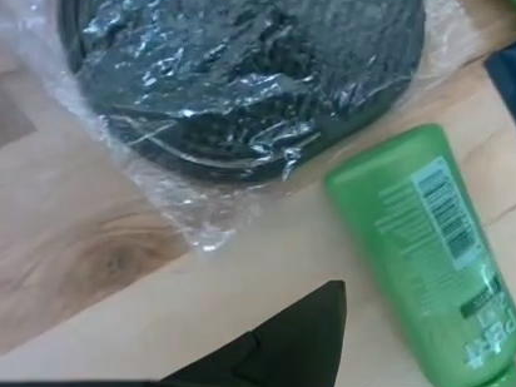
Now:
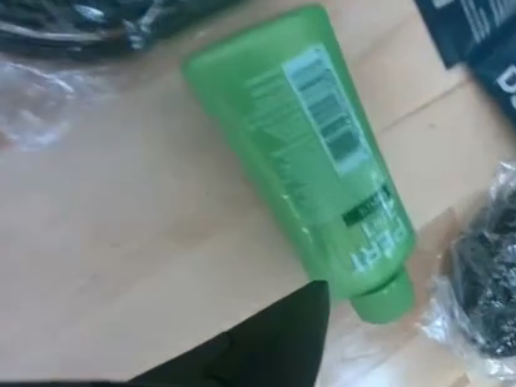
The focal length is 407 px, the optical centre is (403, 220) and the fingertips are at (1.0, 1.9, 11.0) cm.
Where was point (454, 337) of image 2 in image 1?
out of view
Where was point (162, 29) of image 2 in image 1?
[309, 152]
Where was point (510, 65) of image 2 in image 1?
out of view
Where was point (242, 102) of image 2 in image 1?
[375, 209]
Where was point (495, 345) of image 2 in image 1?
out of view
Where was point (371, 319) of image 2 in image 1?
out of view
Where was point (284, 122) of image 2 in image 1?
[410, 224]
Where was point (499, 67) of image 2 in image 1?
out of view
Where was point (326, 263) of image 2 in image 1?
[439, 354]
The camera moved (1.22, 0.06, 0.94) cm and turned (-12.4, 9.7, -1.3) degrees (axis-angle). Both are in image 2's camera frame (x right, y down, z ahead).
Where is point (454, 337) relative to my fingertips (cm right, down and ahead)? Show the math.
Same point in image 1: out of view, so can't triangulate
Estimated depth ≈ 18.6 cm
Right of the camera = (x - centre x) * depth / focal length = (454 - 403) * 18.6 / 407 = 2.3 cm
Down from the camera = (y - centre y) * depth / focal length = (337 - 220) * 18.6 / 407 = 5.3 cm
Offset = (right, down, depth) - fingertips = (2.3, 5.3, 18.6) - (1.0, 1.9, 11.0) = (1.3, 3.4, 7.6) cm
If I closed now, would that point be between the fingertips? no
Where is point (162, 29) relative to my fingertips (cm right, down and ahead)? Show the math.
Same point in image 1: (309, 152)
Lens distortion: small
With the camera's turn undone = (309, 152) rotated by (12.4, -9.7, 1.3) degrees = (226, 46)
Disparity in x = 226 - 162 = 64 px
Pixels from centre = 226 - 403 = -177 px
Depth = (focal length * move right - pixels from centre * move ahead) / disparity = (407 * 1.22 - (-177) * 0.94) / 64 = (496.54 - (-166.38)) / 64 = 662.92 / 64 = 10.4 cm
Right of the camera ≈ -6.3 cm
Down from the camera ≈ -5.0 cm
Offset = (right, down, depth) - fingertips = (-6.3, -5.0, 10.4) - (1.0, 1.9, 11.0) = (-7.3, -6.9, -0.6) cm
If I closed now, would that point be between the fingertips? no
